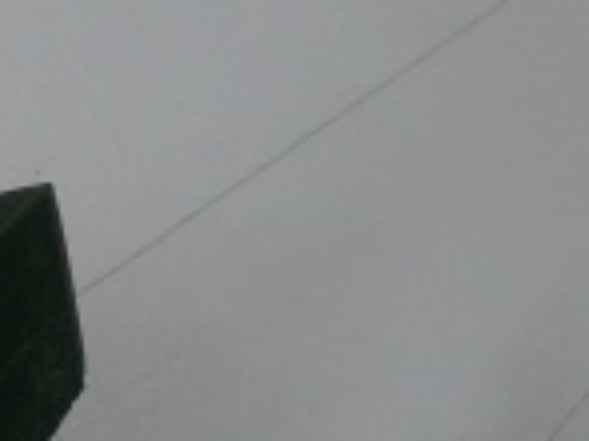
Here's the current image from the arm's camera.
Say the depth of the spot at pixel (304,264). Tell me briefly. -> Close to 0.187 metres.
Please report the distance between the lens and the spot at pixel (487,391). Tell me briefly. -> Around 0.163 metres.
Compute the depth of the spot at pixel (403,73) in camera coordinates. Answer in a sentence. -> It's roughly 0.231 metres from the lens.
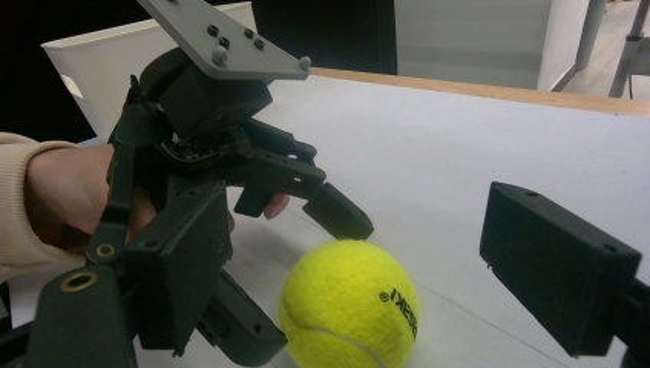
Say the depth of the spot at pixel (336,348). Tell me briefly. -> Close to 0.136 metres.
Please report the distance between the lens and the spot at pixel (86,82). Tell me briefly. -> Around 0.364 metres.
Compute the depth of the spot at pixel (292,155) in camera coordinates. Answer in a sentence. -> It's roughly 0.221 metres from the lens.
